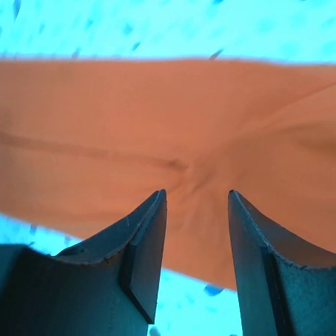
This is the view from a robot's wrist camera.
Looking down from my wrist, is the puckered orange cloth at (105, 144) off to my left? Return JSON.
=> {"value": true}
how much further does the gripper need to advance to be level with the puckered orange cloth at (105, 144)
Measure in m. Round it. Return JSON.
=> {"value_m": 0.14}
